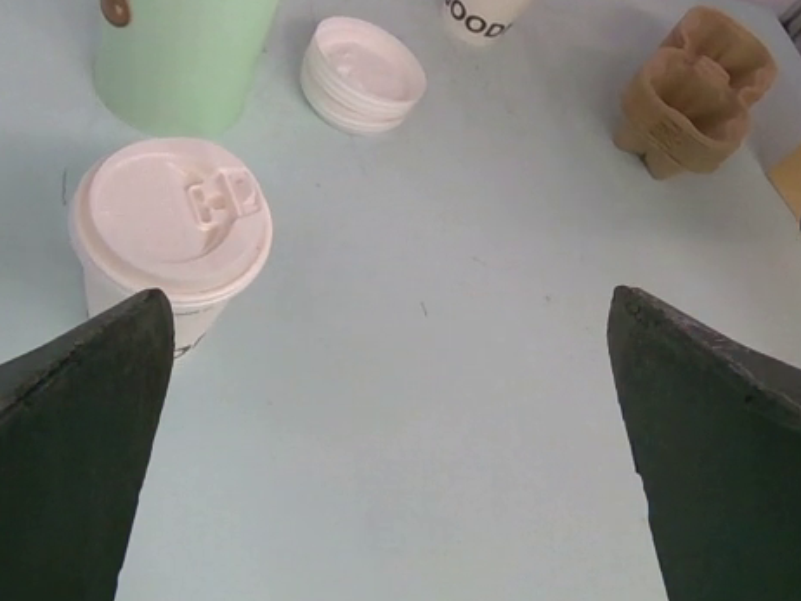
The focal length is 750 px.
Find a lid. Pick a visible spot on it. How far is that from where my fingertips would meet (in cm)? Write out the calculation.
Where the fingertips would meet: at (389, 304), depth ~ 14.9 cm
Lid: at (175, 222), depth ~ 33.4 cm
Forward = object depth - fingertip depth = 33.4 - 14.9 = 18.5 cm
Right of the fingertips ~ -9.8 cm
Down from the fingertips ~ -1.5 cm
Distance = sqrt(forward**2 + right**2 + down**2) = sqrt(18.5**2 + (-9.8)**2 + (-1.5)**2) = 21.0 cm
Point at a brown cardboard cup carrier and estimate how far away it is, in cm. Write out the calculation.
Pixel: (708, 75)
Opposite edges: (649, 61), (743, 137)
Apparent span = sqrt((743 - 649)**2 + (137 - 61)**2) = 121 px
Actual span ~ 10.6 cm
Depth = focal length * actual span / apparent span = 750 * 10.6 / 121 = 65.7 cm
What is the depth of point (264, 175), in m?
0.514
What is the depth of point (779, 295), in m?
0.663
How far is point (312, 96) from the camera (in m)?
0.554
